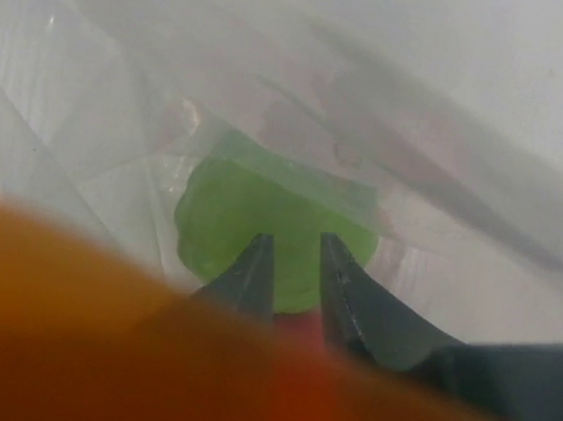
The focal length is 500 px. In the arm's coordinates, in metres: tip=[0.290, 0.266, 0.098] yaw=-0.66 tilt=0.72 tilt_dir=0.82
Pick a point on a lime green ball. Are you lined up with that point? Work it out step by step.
Lime green ball: pixel (244, 193)
Going straight down, the gripper lands at: (284, 196)
Gap right in the image ≈ -0.018 m
Gap up in the image ≈ 0.002 m
Image right, in the arm's axes = (cos(yaw), sin(yaw)) = (cos(-0.66), sin(-0.66)) = (0.790, -0.613)
Image up, in the arm's axes = (-sin(yaw), cos(yaw)) = (0.613, 0.790)
Move = gap right × image right + gap up × image up = -0.018 × (0.790, -0.613) + 0.002 × (0.613, 0.790) = (-0.013, 0.013) m
Goal = tip + move = (0.290, 0.266) + (-0.013, 0.013) = (0.277, 0.279) m
Distance to move = √((-0.013)² + 0.013²) = 0.018 m
Lined up (within 0.02 m)? 0.018 < 0.02, so yes
